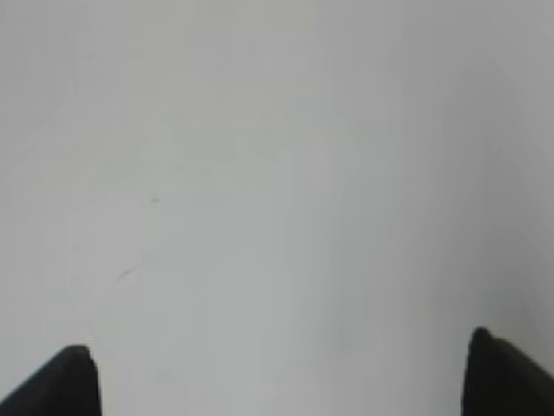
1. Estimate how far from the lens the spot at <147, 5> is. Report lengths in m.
around 0.483 metres
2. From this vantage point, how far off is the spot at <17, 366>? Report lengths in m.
around 0.413 metres
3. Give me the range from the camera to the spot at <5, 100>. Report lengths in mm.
around 472 millimetres
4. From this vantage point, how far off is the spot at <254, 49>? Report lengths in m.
around 0.461 metres
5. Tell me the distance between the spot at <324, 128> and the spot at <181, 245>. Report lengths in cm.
around 10.9 centimetres
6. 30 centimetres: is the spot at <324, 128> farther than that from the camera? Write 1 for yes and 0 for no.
1
